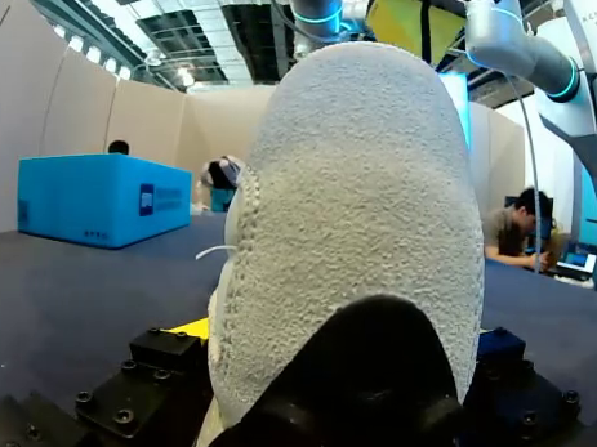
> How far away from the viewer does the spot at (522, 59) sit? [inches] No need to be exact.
12
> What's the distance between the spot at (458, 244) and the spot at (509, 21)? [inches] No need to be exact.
21
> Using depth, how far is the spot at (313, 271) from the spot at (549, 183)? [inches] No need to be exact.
138
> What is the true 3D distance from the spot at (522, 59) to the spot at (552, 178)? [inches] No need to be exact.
119
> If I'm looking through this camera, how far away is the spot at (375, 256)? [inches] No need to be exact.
2
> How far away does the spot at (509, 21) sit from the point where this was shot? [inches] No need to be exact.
11
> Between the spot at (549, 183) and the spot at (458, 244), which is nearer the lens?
spot at (458, 244)
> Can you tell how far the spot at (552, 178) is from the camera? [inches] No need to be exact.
81
